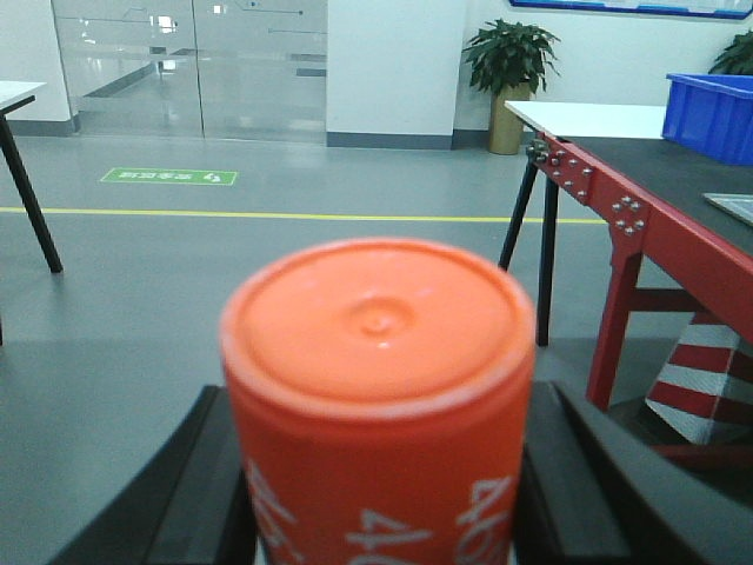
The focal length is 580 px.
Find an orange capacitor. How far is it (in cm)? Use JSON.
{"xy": [377, 377], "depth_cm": 7.4}
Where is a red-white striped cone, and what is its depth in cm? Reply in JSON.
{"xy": [695, 389], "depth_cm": 141.7}
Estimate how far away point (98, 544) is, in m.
0.07
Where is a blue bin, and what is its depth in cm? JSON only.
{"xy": [707, 106], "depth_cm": 151.6}
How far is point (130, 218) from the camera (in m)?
3.06
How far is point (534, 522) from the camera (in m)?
0.07
